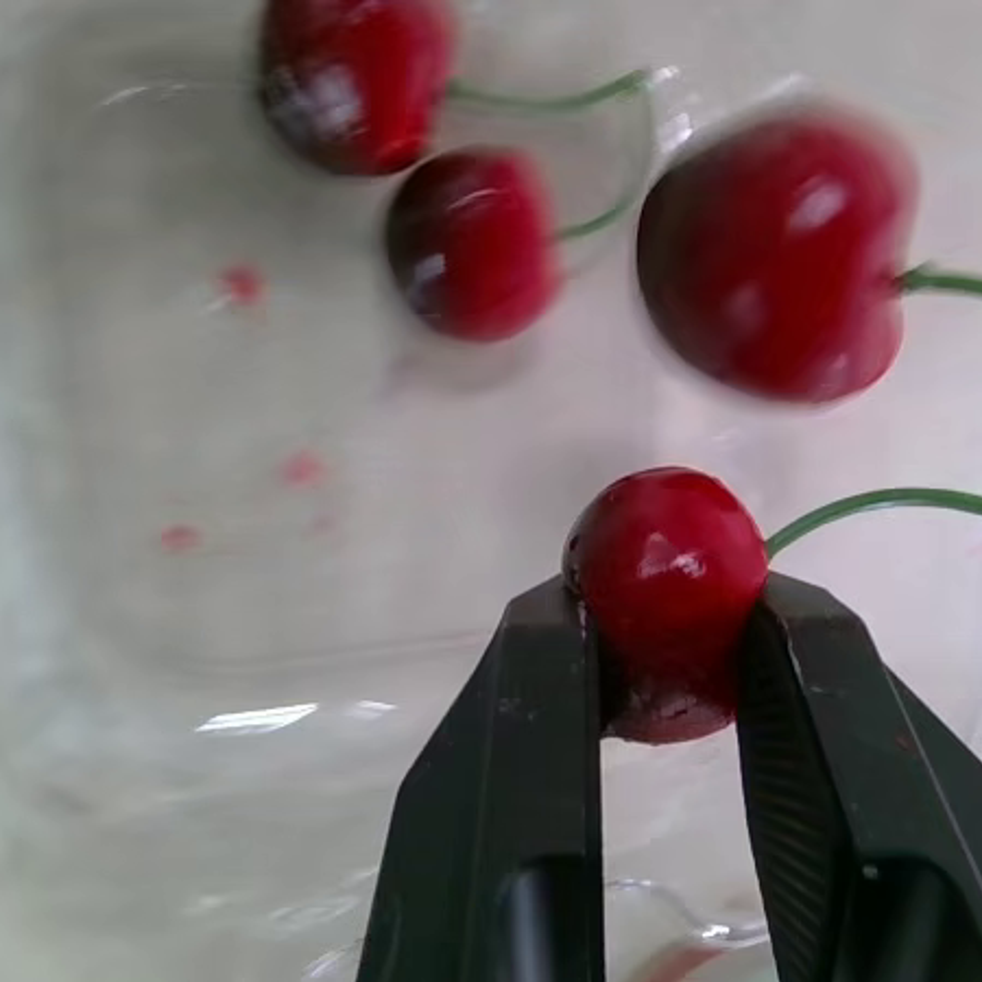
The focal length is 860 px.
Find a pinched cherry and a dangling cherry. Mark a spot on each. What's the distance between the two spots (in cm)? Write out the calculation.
Pinched cherry: at (668, 579), depth: about 8.3 cm
Dangling cherry: at (773, 258), depth: about 8.6 cm
Difference across the image: about 3.4 cm
Depth difference = 8.6 - 8.3 = 0.3 cm
Straight-line distance = sqrt(difference across the image^2 + depth difference^2) = sqrt(3.4^2 + 0.3^2) = 3.4 cm
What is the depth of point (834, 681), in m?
0.072
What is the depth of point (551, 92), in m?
0.154
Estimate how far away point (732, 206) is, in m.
0.086
